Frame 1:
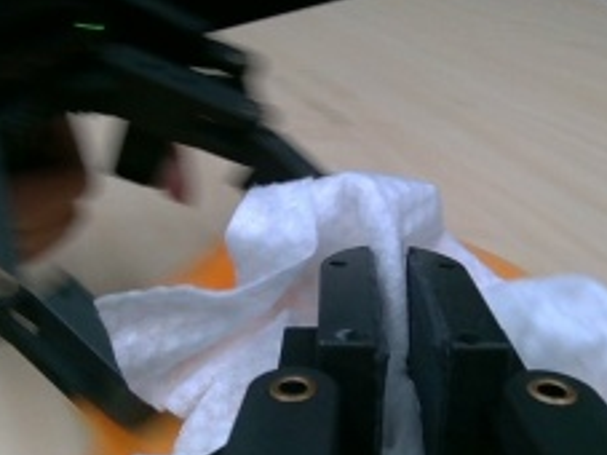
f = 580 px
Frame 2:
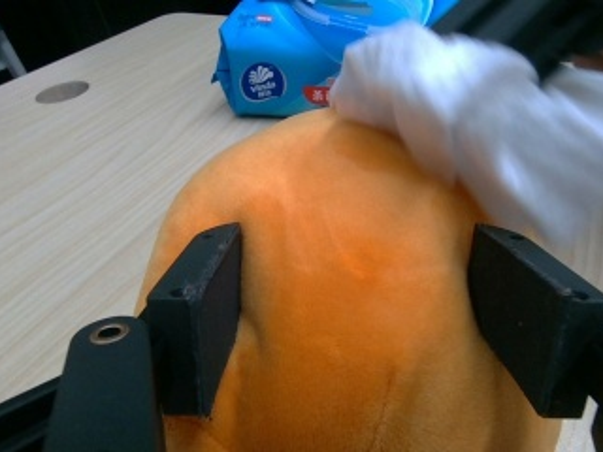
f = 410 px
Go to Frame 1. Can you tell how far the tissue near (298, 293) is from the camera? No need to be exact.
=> 113 millimeters
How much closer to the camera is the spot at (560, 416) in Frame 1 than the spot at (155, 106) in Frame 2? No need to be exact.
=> 305 millimeters
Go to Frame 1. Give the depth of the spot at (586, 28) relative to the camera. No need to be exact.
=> 482 millimeters
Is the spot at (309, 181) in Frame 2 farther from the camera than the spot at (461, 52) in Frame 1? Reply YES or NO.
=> NO
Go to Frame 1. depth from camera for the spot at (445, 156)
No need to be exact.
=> 339 millimeters
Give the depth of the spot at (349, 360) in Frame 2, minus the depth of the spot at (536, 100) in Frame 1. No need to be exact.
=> -302 millimeters
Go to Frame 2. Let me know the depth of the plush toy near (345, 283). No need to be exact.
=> 84 millimeters
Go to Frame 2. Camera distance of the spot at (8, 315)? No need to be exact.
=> 207 millimeters
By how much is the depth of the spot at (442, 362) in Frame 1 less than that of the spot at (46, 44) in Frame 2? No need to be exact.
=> 1585 millimeters
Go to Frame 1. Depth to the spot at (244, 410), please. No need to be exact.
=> 64 millimeters
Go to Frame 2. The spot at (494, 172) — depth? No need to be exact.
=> 88 millimeters
